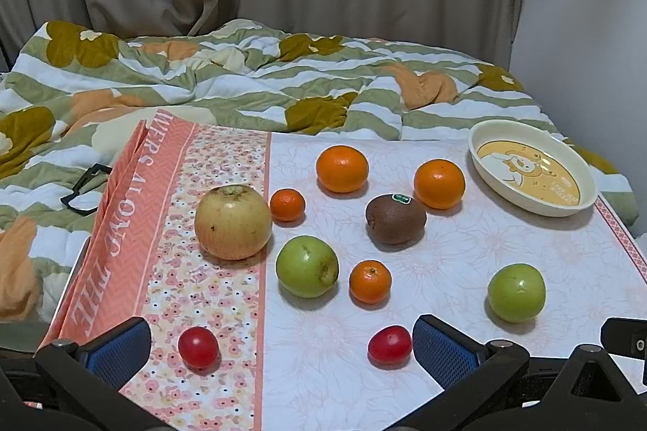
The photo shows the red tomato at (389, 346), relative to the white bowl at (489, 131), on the left.
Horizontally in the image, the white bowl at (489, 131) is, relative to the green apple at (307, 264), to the right.
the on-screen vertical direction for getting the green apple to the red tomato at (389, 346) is down
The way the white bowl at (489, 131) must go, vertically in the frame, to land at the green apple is down.
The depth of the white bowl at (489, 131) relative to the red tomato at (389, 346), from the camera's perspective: farther.
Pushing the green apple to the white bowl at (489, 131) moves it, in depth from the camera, farther
